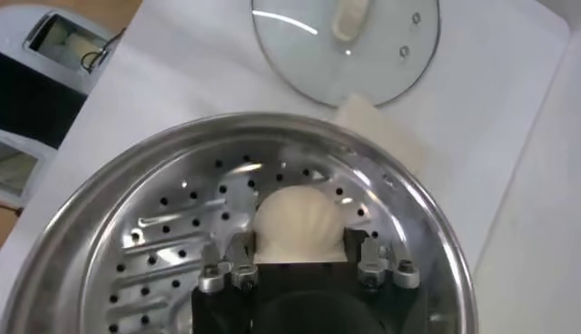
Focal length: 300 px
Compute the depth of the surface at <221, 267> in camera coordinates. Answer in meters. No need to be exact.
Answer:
It's 0.15m away.
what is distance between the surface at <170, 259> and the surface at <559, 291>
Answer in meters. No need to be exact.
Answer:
It comes to 0.59m.
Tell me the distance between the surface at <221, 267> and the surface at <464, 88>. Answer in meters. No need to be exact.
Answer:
I'd say 0.47m.
